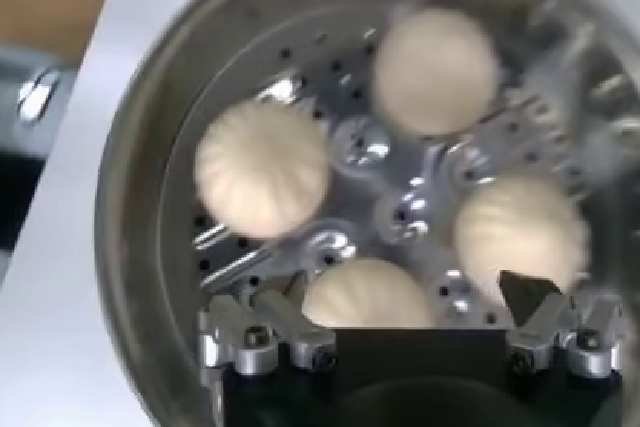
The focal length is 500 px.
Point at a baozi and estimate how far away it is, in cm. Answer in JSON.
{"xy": [264, 171], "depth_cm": 26.2}
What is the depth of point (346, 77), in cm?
32.4
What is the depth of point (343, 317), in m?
0.27
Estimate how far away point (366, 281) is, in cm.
27.6
